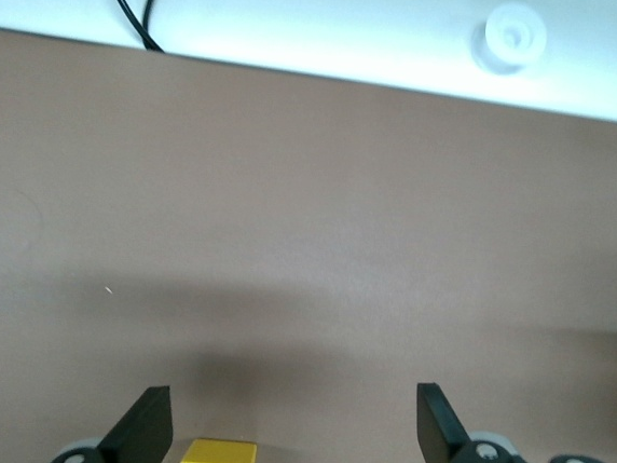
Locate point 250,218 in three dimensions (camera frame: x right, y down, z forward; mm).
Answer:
(-48, -11, 355)

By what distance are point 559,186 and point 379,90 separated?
184mm

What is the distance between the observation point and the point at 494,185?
1.202 feet

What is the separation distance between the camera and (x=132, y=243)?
0.348 m

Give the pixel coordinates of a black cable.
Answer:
(131, 13)

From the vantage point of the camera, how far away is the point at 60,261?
13.54 inches

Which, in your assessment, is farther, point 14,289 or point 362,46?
point 362,46

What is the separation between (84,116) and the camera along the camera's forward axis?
363mm

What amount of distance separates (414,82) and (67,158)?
309mm

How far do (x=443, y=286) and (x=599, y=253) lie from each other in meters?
0.146

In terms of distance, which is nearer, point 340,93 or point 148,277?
point 148,277

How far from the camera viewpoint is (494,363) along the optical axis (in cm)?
34.3

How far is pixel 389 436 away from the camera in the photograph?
33.2 cm

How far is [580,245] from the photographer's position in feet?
1.184

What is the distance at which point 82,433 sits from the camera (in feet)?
1.067

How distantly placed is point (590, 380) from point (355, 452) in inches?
8.28

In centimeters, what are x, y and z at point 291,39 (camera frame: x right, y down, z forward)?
(-1.5, -17.4, 38.1)

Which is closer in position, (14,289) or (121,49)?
(14,289)
